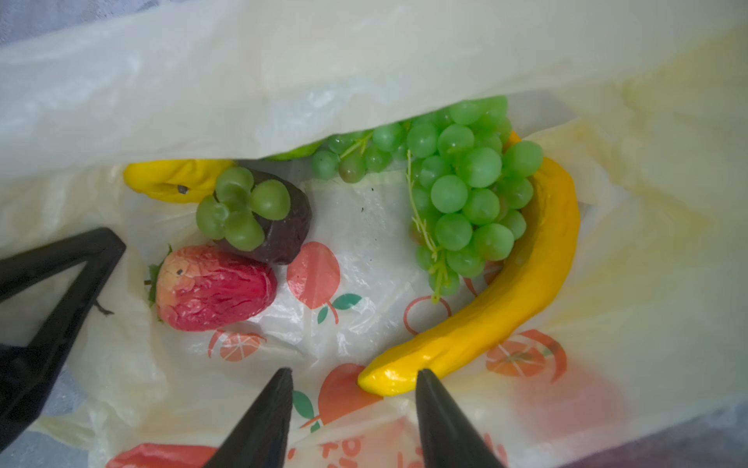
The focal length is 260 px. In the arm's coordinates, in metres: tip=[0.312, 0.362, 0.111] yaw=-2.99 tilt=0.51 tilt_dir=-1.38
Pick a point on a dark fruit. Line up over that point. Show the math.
Dark fruit: at (286, 231)
Where the gripper would land: (362, 317)
Error right in the picture ≈ -0.042 m
Error up in the picture ≈ 0.055 m
Picture right, in the arm's axes = (cos(yaw), sin(yaw)) = (cos(-2.99), sin(-2.99)) = (-0.989, -0.151)
Picture up, in the arm's axes = (-sin(yaw), cos(yaw)) = (0.151, -0.989)
Move = error right × picture right + error up × picture up = -0.042 × (-0.989, -0.151) + 0.055 × (0.151, -0.989) = (0.050, -0.048) m
Goal = tip + move = (0.312, 0.362) + (0.050, -0.048) = (0.362, 0.314) m
Distance to move = √(0.050² + (-0.048)²) = 0.069 m
Lined up before moving (within 0.02 m)? 0.069 ≥ 0.02, so no
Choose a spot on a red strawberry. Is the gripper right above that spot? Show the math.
Red strawberry: at (215, 291)
Where the gripper would land: (362, 317)
Error right in the picture ≈ -0.086 m
Error up in the picture ≈ 0.022 m
Picture right, in the arm's axes = (cos(yaw), sin(yaw)) = (cos(-2.99), sin(-2.99)) = (-0.989, -0.151)
Picture up, in the arm's axes = (-sin(yaw), cos(yaw)) = (0.151, -0.989)
Move = error right × picture right + error up × picture up = -0.086 × (-0.989, -0.151) + 0.022 × (0.151, -0.989) = (0.088, -0.009) m
Goal = tip + move = (0.312, 0.362) + (0.088, -0.009) = (0.400, 0.353) m
Distance to move = √(0.088² + (-0.009)²) = 0.088 m
Lined up (within 0.02 m)? 0.088 ≥ 0.02, so no
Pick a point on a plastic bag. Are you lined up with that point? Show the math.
Plastic bag: at (364, 80)
Where the gripper would land: (362, 317)
Error right in the picture ≈ 0.003 m
Error up in the picture ≈ 0.092 m
Picture right, in the arm's axes = (cos(yaw), sin(yaw)) = (cos(-2.99), sin(-2.99)) = (-0.989, -0.151)
Picture up, in the arm's axes = (-sin(yaw), cos(yaw)) = (0.151, -0.989)
Move = error right × picture right + error up × picture up = 0.003 × (-0.989, -0.151) + 0.092 × (0.151, -0.989) = (0.011, -0.091) m
Goal = tip + move = (0.312, 0.362) + (0.011, -0.091) = (0.323, 0.271) m
Distance to move = √(0.011² + (-0.091)²) = 0.092 m
Lined up (within 0.02 m)? 0.092 ≥ 0.02, so no
